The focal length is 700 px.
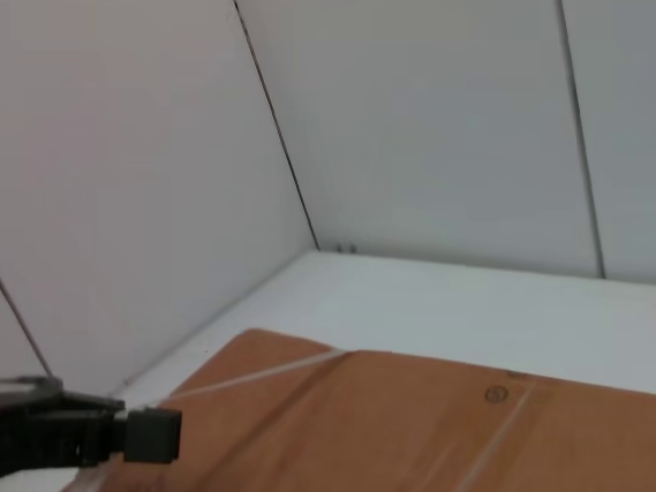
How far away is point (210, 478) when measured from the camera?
23.59 inches

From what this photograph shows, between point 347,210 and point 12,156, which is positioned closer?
point 12,156

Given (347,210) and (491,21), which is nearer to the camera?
(491,21)

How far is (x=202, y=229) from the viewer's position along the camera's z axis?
866mm

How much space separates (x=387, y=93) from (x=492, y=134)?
0.435ft

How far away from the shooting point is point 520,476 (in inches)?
19.65

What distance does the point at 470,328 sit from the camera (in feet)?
2.290

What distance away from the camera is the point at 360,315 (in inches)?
31.17

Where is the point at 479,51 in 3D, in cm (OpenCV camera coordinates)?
(14.6, -18.9, 68.0)

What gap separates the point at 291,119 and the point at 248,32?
119 millimetres

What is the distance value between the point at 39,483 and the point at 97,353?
6.14 inches

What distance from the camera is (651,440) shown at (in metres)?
0.493

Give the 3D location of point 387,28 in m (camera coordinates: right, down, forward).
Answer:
(0.063, -0.229, 0.737)

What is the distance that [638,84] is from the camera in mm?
599

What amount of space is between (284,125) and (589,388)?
526 millimetres

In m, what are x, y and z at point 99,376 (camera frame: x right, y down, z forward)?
(-0.257, 0.147, 0.790)

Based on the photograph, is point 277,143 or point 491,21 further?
point 277,143

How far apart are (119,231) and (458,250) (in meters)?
0.392

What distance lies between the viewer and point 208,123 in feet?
2.808

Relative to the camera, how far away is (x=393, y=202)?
863 mm

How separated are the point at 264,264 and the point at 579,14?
512mm
